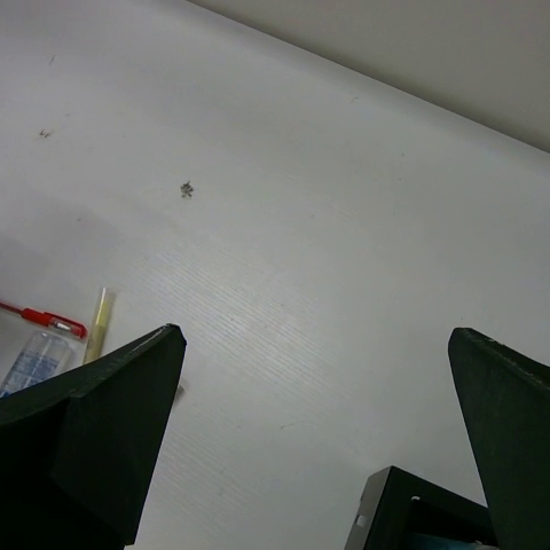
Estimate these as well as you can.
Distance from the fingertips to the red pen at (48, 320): 36 centimeters.
